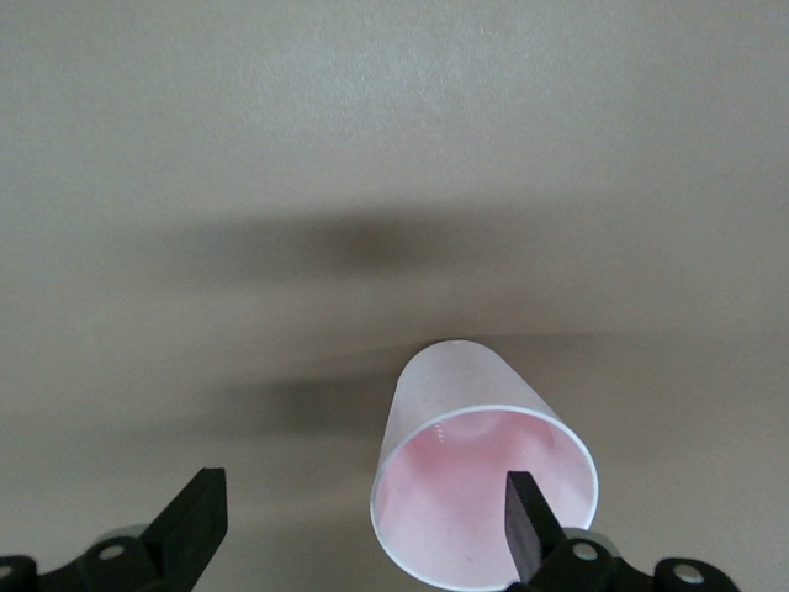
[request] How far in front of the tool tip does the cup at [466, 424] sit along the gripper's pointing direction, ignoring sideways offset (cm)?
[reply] 7.2
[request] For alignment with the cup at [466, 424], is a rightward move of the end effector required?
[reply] Yes
